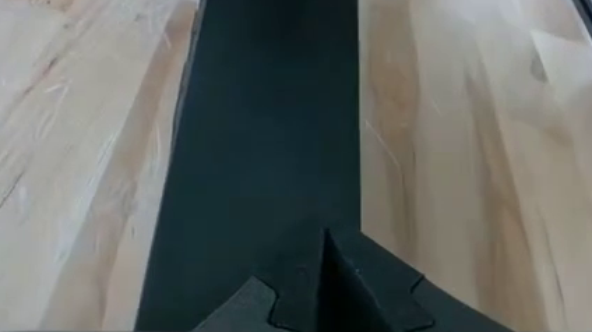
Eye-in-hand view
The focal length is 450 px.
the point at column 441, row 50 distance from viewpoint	26.7 cm
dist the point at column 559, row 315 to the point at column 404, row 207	7.5 cm
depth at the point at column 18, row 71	17.8 cm
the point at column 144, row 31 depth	20.9 cm
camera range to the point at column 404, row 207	19.6 cm
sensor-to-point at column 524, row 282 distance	19.2 cm
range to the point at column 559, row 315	18.8 cm
